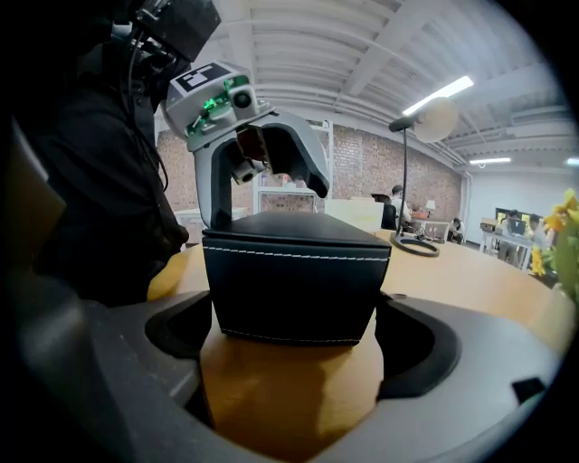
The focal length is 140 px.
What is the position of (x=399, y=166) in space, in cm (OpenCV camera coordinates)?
(224.6, -128.1, 227.8)

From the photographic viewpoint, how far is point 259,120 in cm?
13.2

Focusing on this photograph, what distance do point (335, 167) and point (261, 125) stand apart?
2406mm

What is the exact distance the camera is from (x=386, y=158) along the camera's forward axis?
2231 millimetres

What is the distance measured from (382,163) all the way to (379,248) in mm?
3052

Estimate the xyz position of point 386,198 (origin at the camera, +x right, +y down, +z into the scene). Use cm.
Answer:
(121.4, -38.1, 152.4)

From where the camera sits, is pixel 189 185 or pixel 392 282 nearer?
pixel 392 282

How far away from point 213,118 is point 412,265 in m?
0.416

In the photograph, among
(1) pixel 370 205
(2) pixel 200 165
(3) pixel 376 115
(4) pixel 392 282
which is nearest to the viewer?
(2) pixel 200 165

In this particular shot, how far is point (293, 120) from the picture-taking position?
128 mm

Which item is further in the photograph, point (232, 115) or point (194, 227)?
point (194, 227)

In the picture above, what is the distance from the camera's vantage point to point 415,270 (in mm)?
204

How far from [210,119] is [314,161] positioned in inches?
5.42

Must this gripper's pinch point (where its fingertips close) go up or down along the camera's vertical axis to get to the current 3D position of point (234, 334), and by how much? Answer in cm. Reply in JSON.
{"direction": "down", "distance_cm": 3.5}

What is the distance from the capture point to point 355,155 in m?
2.182

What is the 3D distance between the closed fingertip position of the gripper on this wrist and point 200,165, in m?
0.146

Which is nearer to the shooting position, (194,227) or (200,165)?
(200,165)

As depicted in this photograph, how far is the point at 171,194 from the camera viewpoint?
2.005 m

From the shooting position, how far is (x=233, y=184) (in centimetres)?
209.5

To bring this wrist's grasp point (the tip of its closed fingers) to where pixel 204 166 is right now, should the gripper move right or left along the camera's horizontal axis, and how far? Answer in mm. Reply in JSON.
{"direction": "left", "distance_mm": 81}

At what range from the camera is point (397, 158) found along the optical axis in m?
2.246

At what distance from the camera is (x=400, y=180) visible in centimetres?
233.0

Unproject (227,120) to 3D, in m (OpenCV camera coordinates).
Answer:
(-0.075, -0.126, 0.128)

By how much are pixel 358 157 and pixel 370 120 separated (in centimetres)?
84.1

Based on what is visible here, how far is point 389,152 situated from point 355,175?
3.306 feet

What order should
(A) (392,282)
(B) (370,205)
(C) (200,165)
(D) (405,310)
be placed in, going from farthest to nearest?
1. (B) (370,205)
2. (A) (392,282)
3. (C) (200,165)
4. (D) (405,310)

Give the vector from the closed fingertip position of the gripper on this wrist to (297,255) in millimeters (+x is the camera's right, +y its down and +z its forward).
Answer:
(10, -39, -38)
